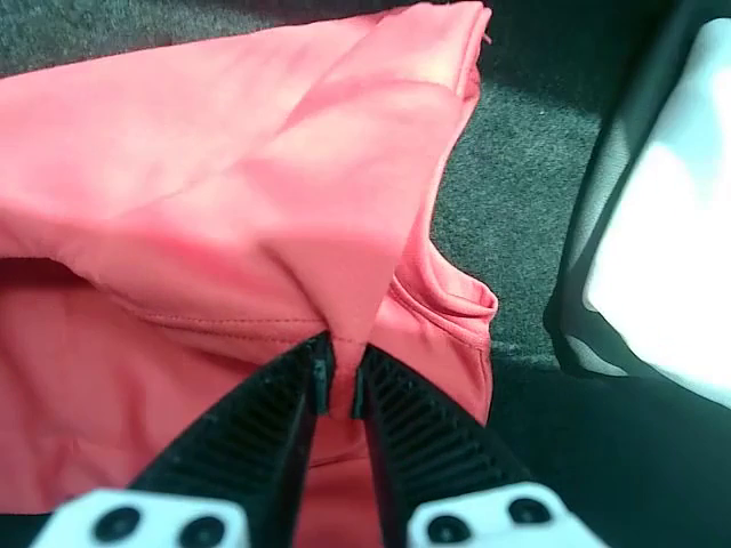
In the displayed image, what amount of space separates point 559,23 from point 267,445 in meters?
0.199

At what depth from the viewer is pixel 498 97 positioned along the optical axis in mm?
212

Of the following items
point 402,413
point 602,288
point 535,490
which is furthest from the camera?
point 602,288

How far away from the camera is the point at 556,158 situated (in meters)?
0.217

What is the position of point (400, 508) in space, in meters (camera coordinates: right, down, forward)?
(0.004, 0.037, 0.081)

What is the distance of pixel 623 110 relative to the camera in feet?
0.678

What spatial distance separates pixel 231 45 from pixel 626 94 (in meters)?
0.158

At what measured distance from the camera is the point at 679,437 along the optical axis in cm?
23.6

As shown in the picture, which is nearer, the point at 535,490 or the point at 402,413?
the point at 535,490

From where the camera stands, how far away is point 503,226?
0.724 ft

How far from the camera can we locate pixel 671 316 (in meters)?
0.195

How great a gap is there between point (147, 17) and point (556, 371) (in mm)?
225

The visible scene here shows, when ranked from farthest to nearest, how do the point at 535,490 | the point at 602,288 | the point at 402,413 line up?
the point at 602,288 → the point at 402,413 → the point at 535,490

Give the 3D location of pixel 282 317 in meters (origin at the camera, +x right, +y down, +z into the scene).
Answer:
(-0.028, 0.013, 0.151)

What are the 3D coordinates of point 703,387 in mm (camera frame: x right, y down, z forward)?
(118, 41, 186)

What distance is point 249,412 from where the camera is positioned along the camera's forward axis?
0.103 m

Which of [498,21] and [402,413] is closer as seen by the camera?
[402,413]

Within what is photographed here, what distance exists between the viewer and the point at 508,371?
0.754 feet

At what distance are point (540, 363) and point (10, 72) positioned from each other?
0.251 metres

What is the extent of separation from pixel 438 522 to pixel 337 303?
3.04 inches

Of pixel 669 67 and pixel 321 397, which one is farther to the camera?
pixel 669 67

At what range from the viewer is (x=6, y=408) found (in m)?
0.181

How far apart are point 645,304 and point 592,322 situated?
0.066ft
